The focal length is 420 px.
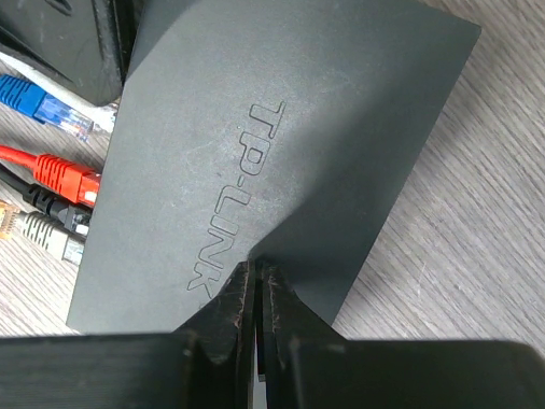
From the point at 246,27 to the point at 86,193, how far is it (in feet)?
0.291

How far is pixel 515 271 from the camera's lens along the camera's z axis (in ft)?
0.525

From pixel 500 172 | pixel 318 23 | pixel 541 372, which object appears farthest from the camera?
pixel 500 172

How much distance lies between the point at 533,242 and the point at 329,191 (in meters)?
0.083

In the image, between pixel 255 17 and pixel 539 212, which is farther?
pixel 539 212

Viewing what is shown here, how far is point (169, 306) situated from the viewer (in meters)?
0.160

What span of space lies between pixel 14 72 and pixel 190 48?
91 mm

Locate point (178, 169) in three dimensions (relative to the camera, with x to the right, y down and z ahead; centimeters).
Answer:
(-3.3, -1.2, 14.6)

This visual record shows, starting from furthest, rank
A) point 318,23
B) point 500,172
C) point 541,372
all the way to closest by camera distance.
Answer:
1. point 500,172
2. point 318,23
3. point 541,372

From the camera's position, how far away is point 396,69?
0.417 feet

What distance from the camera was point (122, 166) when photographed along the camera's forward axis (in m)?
0.150

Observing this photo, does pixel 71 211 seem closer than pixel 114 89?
No

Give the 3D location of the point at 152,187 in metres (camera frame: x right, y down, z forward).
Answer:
(-0.043, -0.006, 0.149)

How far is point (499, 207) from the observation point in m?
0.156

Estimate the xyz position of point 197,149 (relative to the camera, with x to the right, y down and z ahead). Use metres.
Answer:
(-0.025, -0.019, 0.143)

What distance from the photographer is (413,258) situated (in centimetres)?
16.6

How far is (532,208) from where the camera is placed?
154mm

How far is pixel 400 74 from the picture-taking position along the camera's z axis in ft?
0.418

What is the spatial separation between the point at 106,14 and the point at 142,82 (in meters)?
0.023

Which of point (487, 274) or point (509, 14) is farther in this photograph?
point (487, 274)

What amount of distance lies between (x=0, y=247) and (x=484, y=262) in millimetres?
216

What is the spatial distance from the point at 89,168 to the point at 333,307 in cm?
11.2

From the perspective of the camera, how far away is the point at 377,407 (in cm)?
3.0
